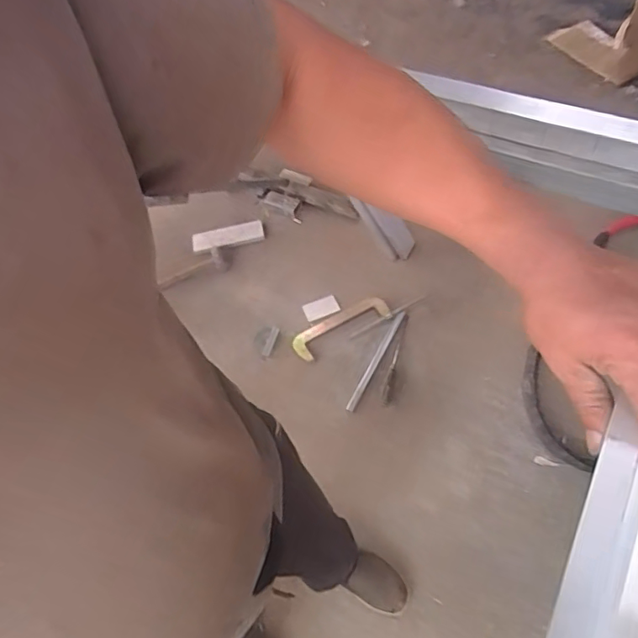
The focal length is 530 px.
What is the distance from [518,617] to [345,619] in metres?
0.403

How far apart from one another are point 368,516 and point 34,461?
1335mm

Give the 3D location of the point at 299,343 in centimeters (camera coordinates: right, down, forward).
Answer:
(-5.9, 7.9, 171.4)

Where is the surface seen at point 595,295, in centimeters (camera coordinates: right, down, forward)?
(16.4, -1.4, 31.0)

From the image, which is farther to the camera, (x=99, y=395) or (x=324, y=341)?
(x=324, y=341)

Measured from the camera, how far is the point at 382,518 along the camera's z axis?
142.2cm

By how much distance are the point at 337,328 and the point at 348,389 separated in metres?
0.212

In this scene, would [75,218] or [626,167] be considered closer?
[75,218]

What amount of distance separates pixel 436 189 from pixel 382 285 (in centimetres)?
146.8

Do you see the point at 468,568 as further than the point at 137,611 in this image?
Yes

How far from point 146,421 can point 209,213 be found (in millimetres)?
2028

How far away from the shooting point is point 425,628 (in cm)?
124.3

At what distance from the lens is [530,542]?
4.215 feet

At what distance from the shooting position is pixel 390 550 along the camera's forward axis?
137.2cm

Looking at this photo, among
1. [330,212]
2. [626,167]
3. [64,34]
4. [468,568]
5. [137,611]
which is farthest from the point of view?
[330,212]

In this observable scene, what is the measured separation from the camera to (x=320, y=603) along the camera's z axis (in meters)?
1.316

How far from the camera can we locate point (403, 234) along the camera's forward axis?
6.057ft

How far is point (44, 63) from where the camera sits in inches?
8.02

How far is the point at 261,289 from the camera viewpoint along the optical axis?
189.9 centimetres

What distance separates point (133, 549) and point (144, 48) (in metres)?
0.236

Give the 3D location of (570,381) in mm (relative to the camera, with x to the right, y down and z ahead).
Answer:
(161, 40, 336)

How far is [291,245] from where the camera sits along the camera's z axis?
2002 millimetres

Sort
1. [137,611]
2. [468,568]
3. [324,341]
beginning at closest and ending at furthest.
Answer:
[137,611]
[468,568]
[324,341]
